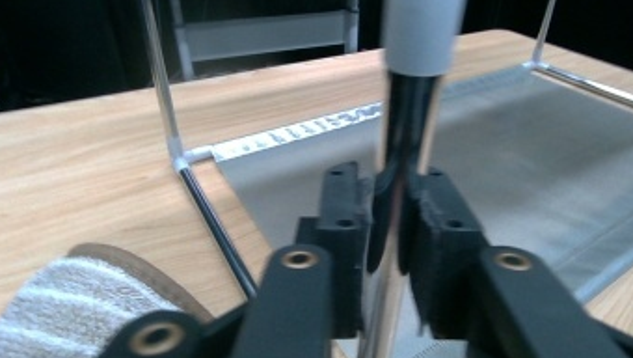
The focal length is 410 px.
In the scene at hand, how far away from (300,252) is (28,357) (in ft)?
0.403

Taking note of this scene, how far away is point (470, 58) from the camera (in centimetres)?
56.4

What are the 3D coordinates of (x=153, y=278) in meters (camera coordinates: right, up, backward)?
(-0.062, -0.038, -0.158)

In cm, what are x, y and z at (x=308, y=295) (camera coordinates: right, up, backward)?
(-0.1, -1.8, -6.1)

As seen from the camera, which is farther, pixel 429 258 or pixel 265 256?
pixel 265 256

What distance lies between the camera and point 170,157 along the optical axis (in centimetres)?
34.8

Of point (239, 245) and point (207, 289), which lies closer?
point (207, 289)

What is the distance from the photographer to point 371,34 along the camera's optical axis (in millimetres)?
2333

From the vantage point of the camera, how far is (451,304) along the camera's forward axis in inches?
2.96

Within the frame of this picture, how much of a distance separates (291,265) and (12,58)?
188.8 cm

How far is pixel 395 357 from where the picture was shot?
20.4cm

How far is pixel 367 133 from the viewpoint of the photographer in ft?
1.276

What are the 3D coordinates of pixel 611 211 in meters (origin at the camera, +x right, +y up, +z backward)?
(0.225, -0.025, -0.293)

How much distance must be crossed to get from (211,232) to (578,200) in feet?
0.913

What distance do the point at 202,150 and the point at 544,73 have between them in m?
0.454

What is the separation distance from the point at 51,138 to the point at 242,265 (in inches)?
9.72

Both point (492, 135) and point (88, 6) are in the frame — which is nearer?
point (492, 135)

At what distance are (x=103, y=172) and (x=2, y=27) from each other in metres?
1.554

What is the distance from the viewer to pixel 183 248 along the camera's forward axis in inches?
10.48

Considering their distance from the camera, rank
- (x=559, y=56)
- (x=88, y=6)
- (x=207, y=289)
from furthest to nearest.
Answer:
1. (x=88, y=6)
2. (x=559, y=56)
3. (x=207, y=289)

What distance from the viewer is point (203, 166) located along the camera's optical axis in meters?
0.342

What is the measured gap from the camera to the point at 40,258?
0.855 ft

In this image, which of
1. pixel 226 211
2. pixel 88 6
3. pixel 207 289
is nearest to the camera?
pixel 207 289
